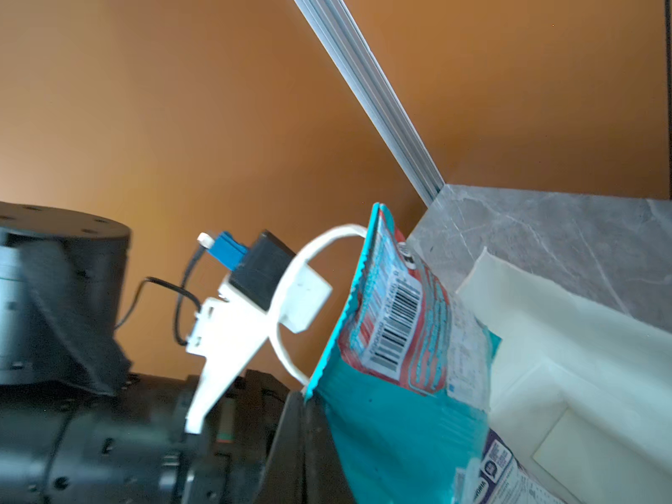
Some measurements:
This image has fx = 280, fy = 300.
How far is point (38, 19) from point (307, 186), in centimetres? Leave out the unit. 40
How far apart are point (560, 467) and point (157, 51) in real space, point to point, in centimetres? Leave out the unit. 66
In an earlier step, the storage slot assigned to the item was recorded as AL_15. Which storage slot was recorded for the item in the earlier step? Slot AL_15.
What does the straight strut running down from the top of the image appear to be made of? It appears to be made of metal, most likely aluminium.
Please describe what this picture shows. A robotic gripper holds a packet with a barcode above a pale, open container, with another package partly visible below and black robot hardware at the left.
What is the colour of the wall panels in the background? Orange-brown.
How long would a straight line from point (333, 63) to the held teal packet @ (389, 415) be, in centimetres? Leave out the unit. 53
